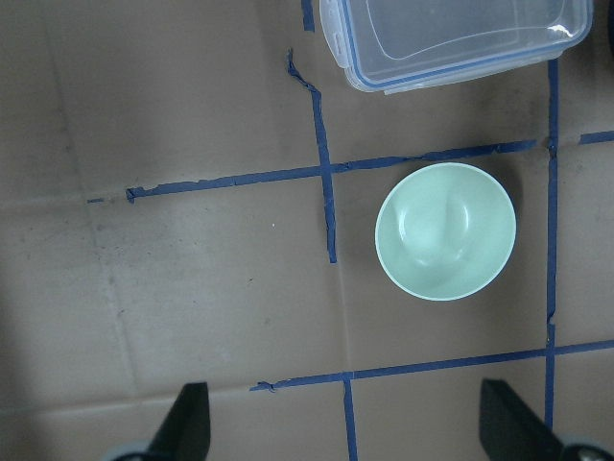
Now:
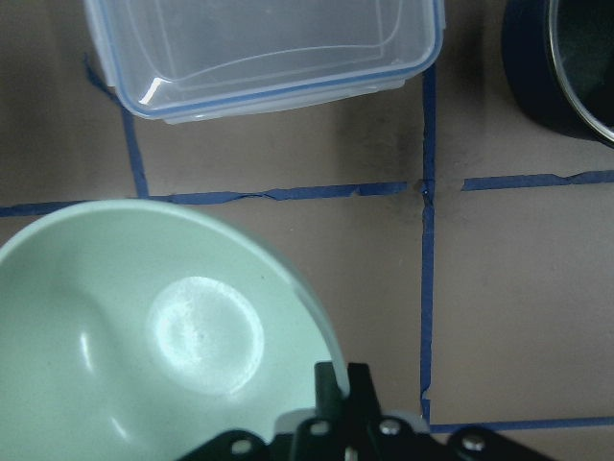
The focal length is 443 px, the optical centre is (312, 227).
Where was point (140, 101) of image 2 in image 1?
[369, 77]
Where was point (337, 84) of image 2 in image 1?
[515, 56]
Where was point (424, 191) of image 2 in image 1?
[551, 146]
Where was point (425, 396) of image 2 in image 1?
[551, 321]
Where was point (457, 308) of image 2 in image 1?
[576, 243]
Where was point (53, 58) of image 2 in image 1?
[259, 55]
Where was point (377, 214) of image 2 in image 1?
[513, 168]
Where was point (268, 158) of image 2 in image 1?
[427, 127]
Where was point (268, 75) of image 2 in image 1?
[432, 60]
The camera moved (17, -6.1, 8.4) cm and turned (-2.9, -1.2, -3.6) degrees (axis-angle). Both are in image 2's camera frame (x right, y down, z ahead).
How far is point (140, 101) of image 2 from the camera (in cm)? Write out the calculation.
Same point in image 1: (369, 77)
Lens distortion: small
Corrected for the turn = (369, 77) rotated by (2.9, 1.2, 3.6) degrees = (390, 55)
Shift in x = 390 − 140 = 250 px
Pixels from centre = 390 − 312 = 78 px
Depth = (focal length × move right − pixels from centre × move ahead) ÷ shift = (443 × 17 − 78 × 8.4) ÷ 250 = (7531 − 655.2) ÷ 250 = 6875.8 ÷ 250 = 27.5 cm
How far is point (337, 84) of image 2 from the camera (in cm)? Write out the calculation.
Same point in image 1: (515, 56)
Lens distortion: small
Corrected for the turn = (515, 56) rotated by (2.9, 1.2, 3.6) degrees = (542, 42)
Shift in x = 542 − 337 = 205 px
Pixels from centre = 542 − 312 = 230 px
Depth = (focal length × move right − pixels from centre × move ahead) ÷ shift = (443 × 17 − 230 × 8.4) ÷ 205 = (7531 − 1932) ÷ 205 = 5599 ÷ 205 = 27.3 cm
